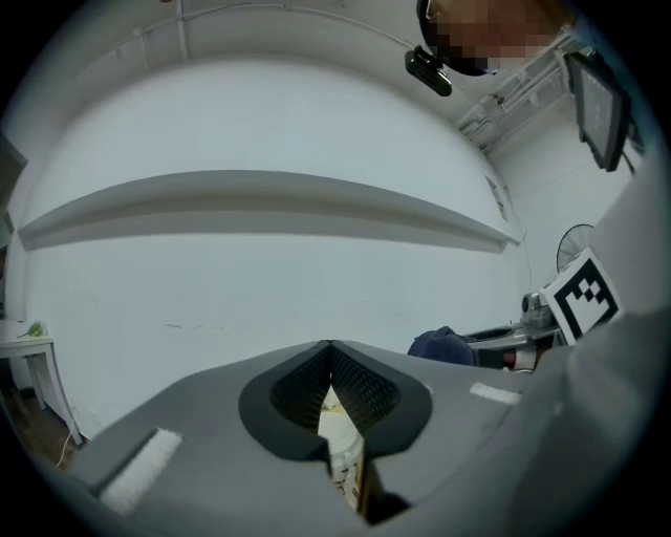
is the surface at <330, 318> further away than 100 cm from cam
No
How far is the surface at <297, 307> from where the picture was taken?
55.4 cm
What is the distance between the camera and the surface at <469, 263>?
95.1 cm
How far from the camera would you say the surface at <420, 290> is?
74.8 cm
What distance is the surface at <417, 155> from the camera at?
74.7 cm
